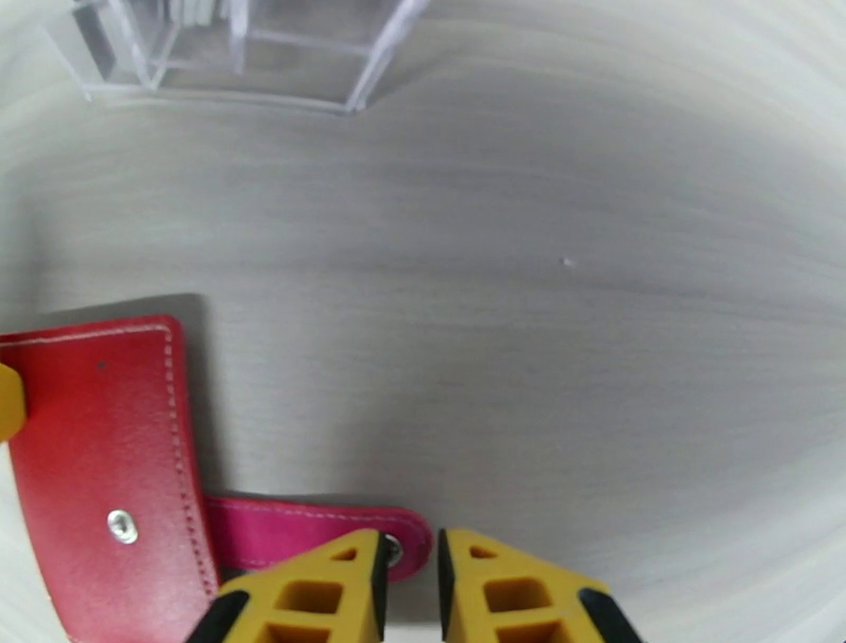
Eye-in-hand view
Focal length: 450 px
In gripper coordinates, the offset from the fingertips to the red wallet is 0.082 m to the left, 0.009 m down and 0.005 m back.
